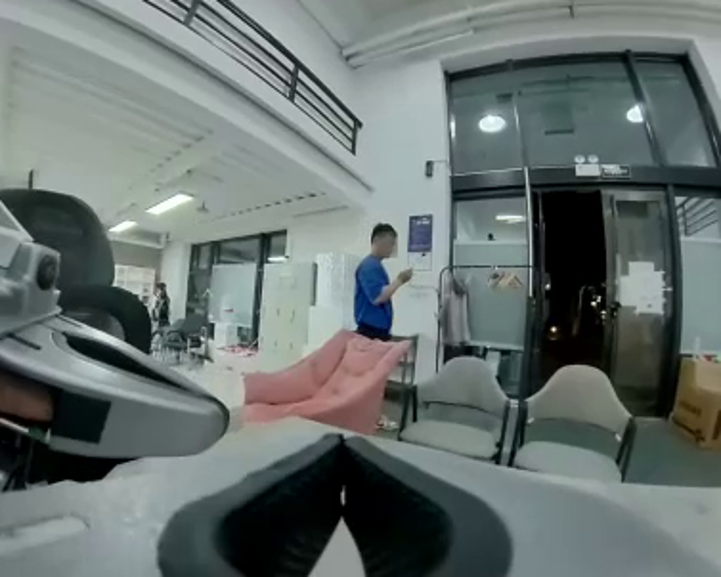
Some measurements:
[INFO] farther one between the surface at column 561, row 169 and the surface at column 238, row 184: The surface at column 238, row 184
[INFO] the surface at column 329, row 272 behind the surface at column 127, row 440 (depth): 11 feet
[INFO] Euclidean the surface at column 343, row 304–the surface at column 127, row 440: 11 feet
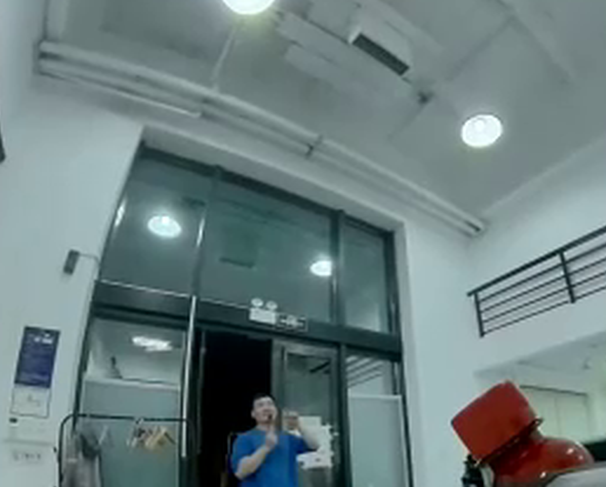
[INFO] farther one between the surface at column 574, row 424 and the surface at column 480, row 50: The surface at column 574, row 424
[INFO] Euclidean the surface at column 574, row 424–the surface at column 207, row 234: 24 feet
